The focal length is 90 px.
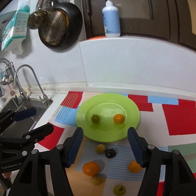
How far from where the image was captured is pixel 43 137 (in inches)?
4.36

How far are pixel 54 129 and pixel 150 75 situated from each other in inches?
16.30

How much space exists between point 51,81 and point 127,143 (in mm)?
484

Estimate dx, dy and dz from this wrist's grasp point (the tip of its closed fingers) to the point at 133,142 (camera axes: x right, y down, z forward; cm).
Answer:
(2.8, 0.6, -3.5)

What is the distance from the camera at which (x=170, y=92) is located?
30.7 cm

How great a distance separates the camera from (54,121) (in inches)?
12.74

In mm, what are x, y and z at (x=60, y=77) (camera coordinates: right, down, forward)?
(-191, -108, 443)

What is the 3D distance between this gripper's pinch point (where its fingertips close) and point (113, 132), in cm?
14.5

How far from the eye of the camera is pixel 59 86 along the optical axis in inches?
18.60

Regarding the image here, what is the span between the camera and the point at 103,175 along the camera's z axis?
0.17 m

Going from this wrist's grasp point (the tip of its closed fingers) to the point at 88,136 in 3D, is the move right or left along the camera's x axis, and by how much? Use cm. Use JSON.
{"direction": "left", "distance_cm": 3.9}

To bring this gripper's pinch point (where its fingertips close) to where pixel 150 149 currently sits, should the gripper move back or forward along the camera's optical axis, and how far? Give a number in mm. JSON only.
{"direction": "back", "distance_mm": 60}

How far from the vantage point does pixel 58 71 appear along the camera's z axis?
0.42 m

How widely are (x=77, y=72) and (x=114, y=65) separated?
167 millimetres

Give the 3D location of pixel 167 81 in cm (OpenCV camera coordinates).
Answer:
(27.9, -7.5, 29.8)

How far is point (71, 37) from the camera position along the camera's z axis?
0.911ft

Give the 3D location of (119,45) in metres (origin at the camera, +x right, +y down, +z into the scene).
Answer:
(0.070, -0.185, 0.280)

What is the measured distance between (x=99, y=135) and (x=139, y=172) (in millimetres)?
155

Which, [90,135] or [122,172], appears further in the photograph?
[90,135]

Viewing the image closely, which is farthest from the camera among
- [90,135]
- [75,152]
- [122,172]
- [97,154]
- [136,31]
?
[136,31]

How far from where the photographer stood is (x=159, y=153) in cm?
5.9

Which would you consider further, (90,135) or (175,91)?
(175,91)

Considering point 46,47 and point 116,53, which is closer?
point 116,53

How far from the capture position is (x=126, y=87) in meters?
0.37

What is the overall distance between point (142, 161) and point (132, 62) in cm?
32.2

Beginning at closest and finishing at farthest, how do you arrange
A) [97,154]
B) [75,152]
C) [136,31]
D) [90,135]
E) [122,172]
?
[75,152] → [122,172] → [97,154] → [90,135] → [136,31]

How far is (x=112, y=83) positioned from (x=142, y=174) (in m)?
0.35
